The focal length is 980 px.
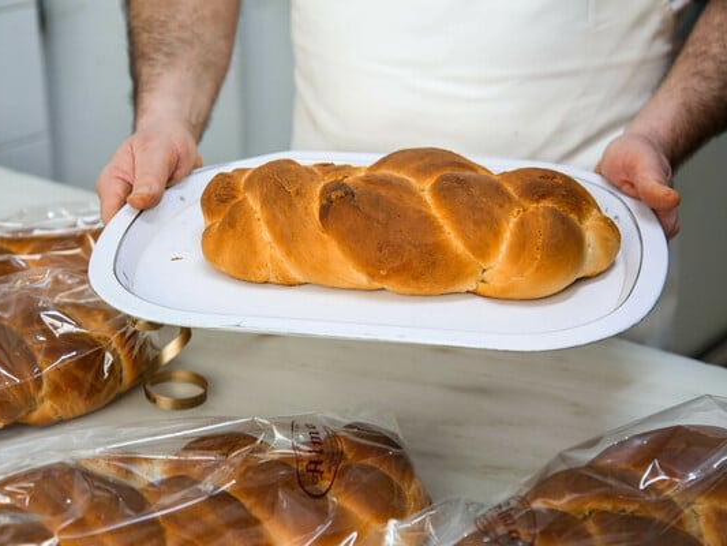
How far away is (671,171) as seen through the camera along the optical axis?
107 cm

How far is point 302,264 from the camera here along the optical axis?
2.78 feet

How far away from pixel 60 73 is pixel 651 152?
5.84ft

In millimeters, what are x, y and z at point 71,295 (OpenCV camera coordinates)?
(-275, 21, 923)

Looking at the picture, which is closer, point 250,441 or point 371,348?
point 250,441

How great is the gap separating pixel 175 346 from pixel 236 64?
1540mm

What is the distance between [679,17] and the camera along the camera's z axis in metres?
1.24

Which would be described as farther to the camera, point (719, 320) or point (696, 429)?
point (719, 320)

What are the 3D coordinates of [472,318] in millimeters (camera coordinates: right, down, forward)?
(89, 37, 803)

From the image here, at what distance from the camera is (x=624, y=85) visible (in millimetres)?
1223

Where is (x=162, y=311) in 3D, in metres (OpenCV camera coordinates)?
(-0.15, 0.03, 0.73)

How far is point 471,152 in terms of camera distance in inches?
49.0

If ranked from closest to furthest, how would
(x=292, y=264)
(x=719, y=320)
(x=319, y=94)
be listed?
(x=292, y=264)
(x=319, y=94)
(x=719, y=320)

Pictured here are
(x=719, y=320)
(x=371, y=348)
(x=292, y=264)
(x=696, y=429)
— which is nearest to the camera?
(x=696, y=429)

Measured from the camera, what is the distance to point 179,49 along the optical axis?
4.22ft

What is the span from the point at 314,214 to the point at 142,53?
21.3 inches

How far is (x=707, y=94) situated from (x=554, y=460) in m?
0.64

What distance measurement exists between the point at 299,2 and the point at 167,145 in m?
0.35

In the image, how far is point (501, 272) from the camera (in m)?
0.82

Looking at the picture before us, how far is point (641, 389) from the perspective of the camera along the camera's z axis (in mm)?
963

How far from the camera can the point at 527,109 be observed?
121 centimetres

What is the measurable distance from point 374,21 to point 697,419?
71 cm

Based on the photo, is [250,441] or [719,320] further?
[719,320]
